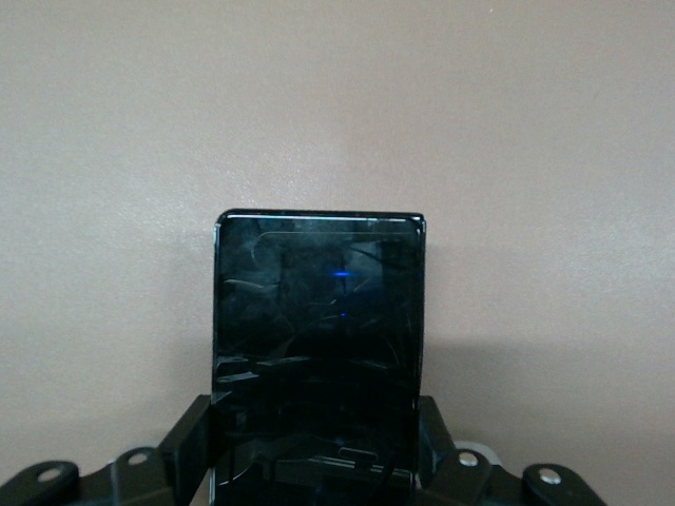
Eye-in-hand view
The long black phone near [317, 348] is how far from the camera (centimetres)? From where the picture was taken, the long black phone near [317, 348] is about 13.4 centimetres away.
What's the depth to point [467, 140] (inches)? The depth of point [467, 140] is 7.2 inches.
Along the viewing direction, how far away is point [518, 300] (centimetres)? From the viewpoint of this photo, point [518, 300] is 17.8 centimetres away.
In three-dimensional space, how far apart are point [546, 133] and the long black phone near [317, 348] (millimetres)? Point [546, 133] and the long black phone near [317, 348] are 144 millimetres apart.
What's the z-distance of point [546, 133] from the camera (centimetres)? Point [546, 133] lies at roughly 18.6 centimetres from the camera.
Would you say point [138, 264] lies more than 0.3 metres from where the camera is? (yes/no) No
